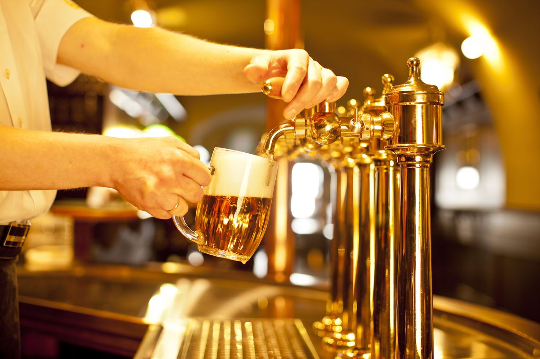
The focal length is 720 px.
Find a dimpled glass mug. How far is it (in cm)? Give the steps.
Pixel: (232, 205)
Opposite edges: (214, 255), (252, 154)
Size in the image = √((252 − 214)² + (255 − 154)²) = 108 px
Physical size ≈ 14.3 cm
Depth = focal length × physical size / size in the image = 720 × 14.3 / 108 = 95.3 cm
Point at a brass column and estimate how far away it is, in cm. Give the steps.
Pixel: (415, 208)
Opposite edges: (415, 57), (415, 357)
Size in the image = 357 − 57 = 300 px
Physical size ≈ 38.3 cm
Depth = focal length × physical size / size in the image = 720 × 38.3 / 300 = 91.9 cm
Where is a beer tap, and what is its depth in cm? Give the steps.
Pixel: (306, 123)
Opposite edges: (263, 91), (358, 135)
Size in the image = √((358 − 263)² + (135 − 91)²) = 105 px
Physical size ≈ 13.9 cm
Depth = focal length × physical size / size in the image = 720 × 13.9 / 105 = 95.3 cm
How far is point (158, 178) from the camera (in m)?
0.89
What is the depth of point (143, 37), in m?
1.29
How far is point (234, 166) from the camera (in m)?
0.94
